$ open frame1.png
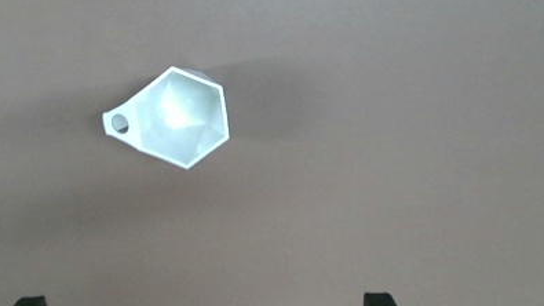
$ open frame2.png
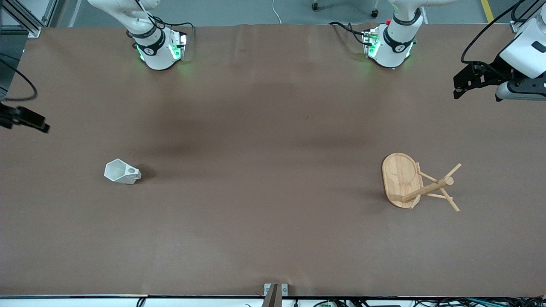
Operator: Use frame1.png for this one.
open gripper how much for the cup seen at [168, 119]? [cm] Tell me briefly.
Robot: Around 10.1cm across.
